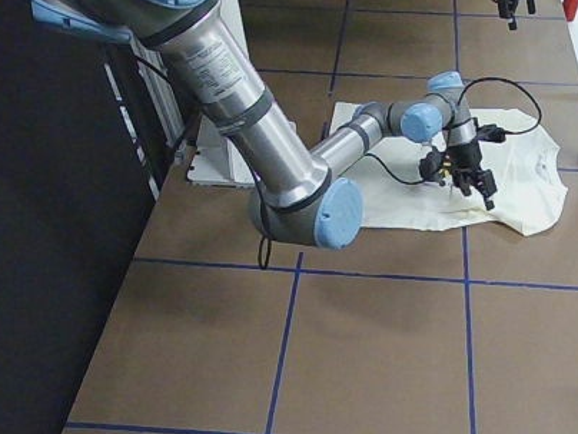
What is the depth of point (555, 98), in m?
1.632
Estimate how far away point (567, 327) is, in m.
1.167
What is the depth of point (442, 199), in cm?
138.0
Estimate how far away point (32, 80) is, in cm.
91.8
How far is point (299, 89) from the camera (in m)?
1.658
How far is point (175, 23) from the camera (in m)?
0.598
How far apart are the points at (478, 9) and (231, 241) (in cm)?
134.7
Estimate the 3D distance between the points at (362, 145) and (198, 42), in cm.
51.3
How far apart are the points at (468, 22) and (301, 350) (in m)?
1.418
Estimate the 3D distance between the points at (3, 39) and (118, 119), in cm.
38.9
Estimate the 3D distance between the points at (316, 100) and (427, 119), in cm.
67.0
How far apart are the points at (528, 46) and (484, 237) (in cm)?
88.6
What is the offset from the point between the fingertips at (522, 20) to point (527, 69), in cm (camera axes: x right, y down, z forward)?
9.0, 2.6, 26.1
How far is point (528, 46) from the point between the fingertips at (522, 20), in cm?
36.9
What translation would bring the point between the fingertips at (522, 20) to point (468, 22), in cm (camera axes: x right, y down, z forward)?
-6.9, -21.4, 43.1
